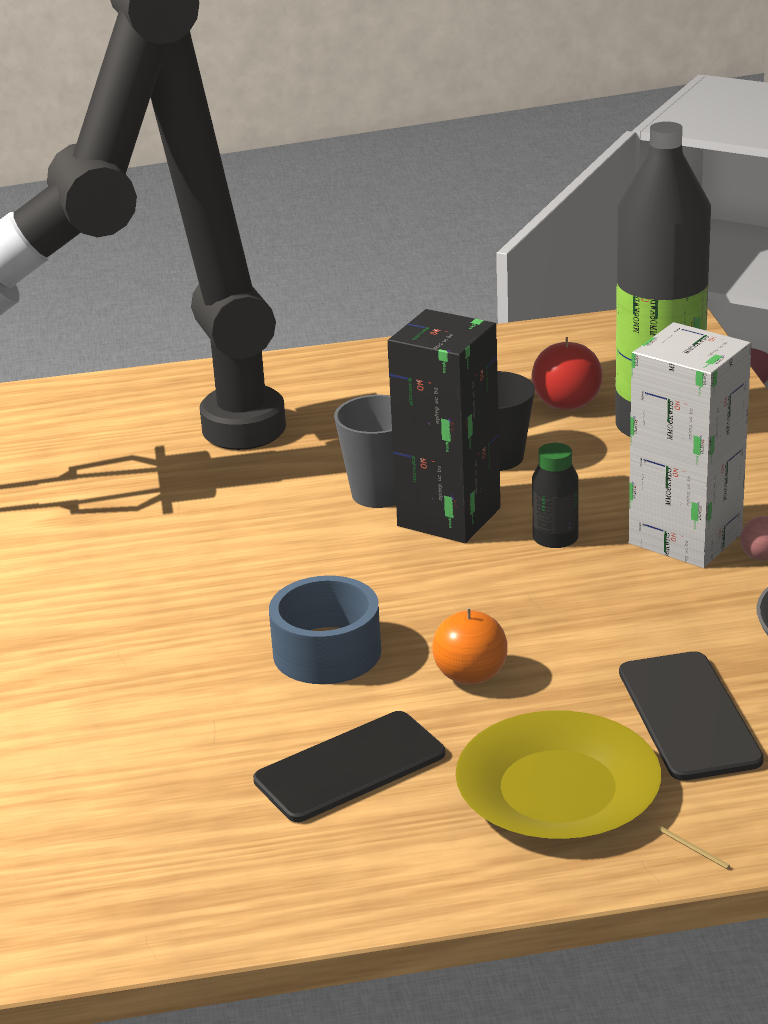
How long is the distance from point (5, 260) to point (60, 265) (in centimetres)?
293.0

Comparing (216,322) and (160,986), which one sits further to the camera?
(216,322)

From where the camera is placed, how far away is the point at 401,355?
178.0cm

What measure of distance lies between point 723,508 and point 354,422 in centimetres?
36.5

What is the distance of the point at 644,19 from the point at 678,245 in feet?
12.200

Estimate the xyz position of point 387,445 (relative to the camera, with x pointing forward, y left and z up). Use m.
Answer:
(1.866, -0.003, 0.062)

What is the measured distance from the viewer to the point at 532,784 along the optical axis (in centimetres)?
153.7

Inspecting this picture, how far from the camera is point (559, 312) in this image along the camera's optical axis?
2622mm

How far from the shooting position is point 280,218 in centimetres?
486.9

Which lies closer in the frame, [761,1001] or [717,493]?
[717,493]

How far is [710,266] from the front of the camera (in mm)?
2891

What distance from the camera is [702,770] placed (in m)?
1.535

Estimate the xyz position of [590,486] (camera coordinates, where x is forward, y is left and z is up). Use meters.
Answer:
(1.925, -0.198, 0.024)

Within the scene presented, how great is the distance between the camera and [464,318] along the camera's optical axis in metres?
1.809

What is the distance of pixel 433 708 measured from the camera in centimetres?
163.3

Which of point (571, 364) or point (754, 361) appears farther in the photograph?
point (754, 361)

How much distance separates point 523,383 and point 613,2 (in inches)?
143.83

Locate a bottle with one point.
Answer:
(659,255)
